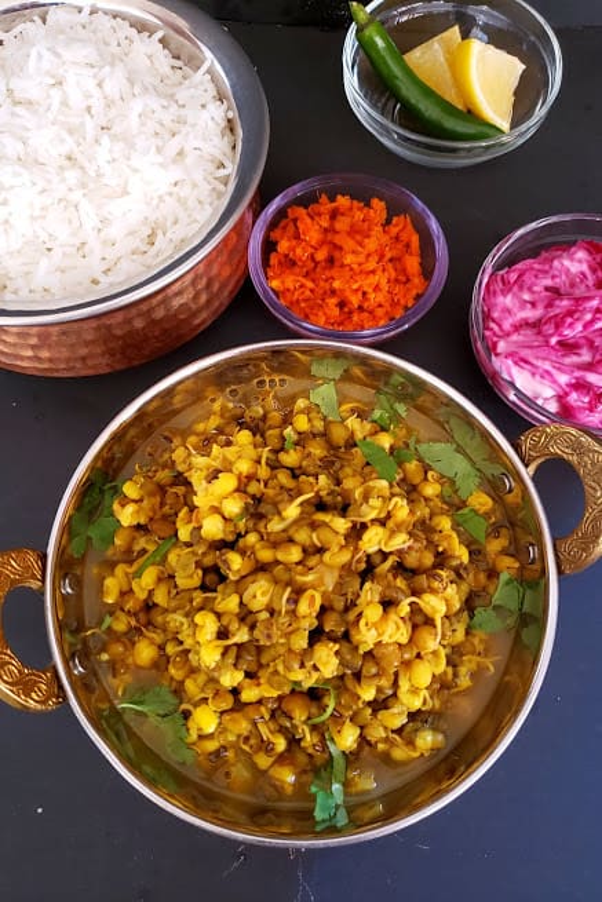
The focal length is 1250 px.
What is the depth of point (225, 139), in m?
0.52
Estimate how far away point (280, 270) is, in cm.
54.4
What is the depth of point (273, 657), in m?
0.45
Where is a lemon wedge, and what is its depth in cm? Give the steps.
Location: (486, 80)
Edges: (469, 37), (507, 131)
Span in pixels = √((507 − 469)² + (131 − 37)²) = 101 px
True span ≈ 4.7 cm
Distance from the camera = focal length × true span / span in pixels = 1250 × 4.7 / 101 = 58.2 cm
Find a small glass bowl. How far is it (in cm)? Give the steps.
Location: (364, 196)
Edges: (250, 244), (448, 255)
Span in pixels = √((448 − 250)² + (255 − 244)²) = 198 px
True span ≈ 8.9 cm
Distance from the camera = focal length × true span / span in pixels = 1250 × 8.9 / 198 = 56.2 cm
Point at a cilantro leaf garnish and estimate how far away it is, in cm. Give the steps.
Location: (331, 789)
Edges: (327, 826), (329, 734)
Span in pixels = √((329 − 327)² + (826 − 734)²) = 92 px
True span ≈ 3.4 cm
Distance from the camera = focal length × true span / span in pixels = 1250 × 3.4 / 92 = 46.2 cm
